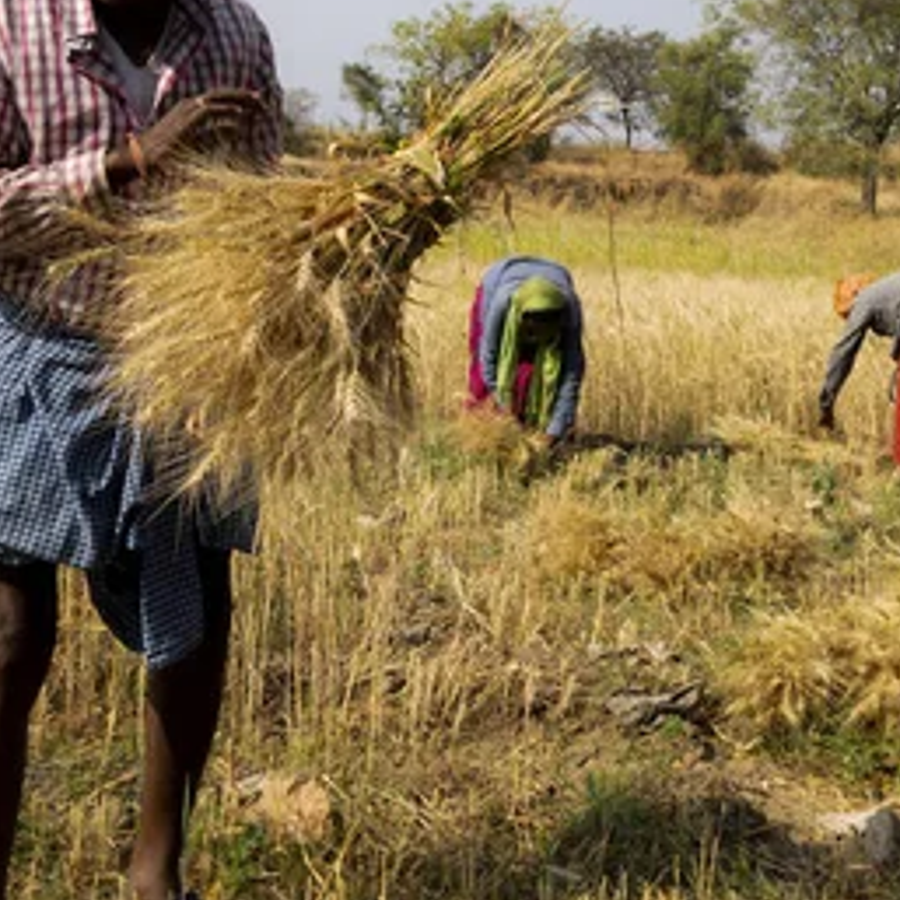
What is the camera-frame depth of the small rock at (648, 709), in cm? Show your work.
Edges: (604, 710), (706, 702)
Actual size across the line of sight ≈ 23.8 cm
Size in pixels = √((706 - 604)² + (710 - 702)²) = 102 px
Focal length ≈ 1640 px
Distance = focal length × actual size / size in pixels = 1640 × 23.8 / 102 = 382.7 cm
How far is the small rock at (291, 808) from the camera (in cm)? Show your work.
Edges: (236, 795), (335, 815)
Actual size across the line of sight ≈ 18.9 cm
Size in pixels = √((335 - 236)² + (815 - 795)²) = 101 px
Distance = focal length × actual size / size in pixels = 1640 × 18.9 / 101 = 306.9 cm
